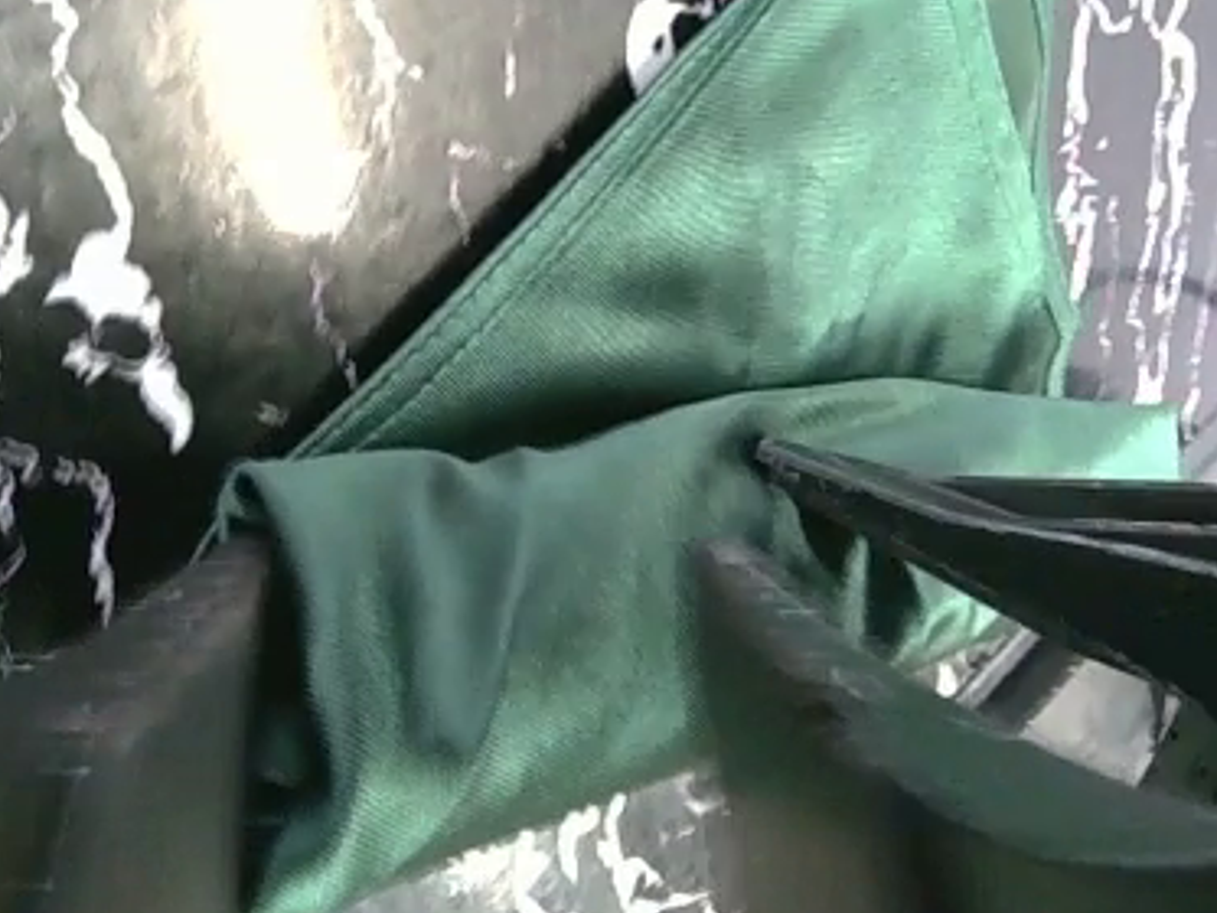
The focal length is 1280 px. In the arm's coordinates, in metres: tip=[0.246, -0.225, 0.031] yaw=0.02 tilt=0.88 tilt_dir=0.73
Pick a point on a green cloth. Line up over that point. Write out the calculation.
Green cloth: at (801, 249)
Spot straight below the gripper: (434, 544)
Offset right in the image ~ 0.087 m
Offset up in the image ~ 0.021 m
Image right, in the arm's axes = (cos(yaw), sin(yaw)) = (cos(0.02), sin(0.02)) = (1.000, 0.020)
Image up, in the arm's axes = (-sin(yaw), cos(yaw)) = (-0.020, 1.000)
Move = offset right * image right + offset up * image up = 0.087 * (1.000, 0.020) + 0.021 * (-0.020, 1.000) = (0.087, 0.023) m
New position = tip + move = (0.246, -0.225) + (0.087, 0.023) = (0.333, -0.202) m
Length of the move = sqrt(0.087**2 + 0.023**2) = 0.090 m
Lined up before the move (within 0.02 m)? 0.090 >= 0.02, so no
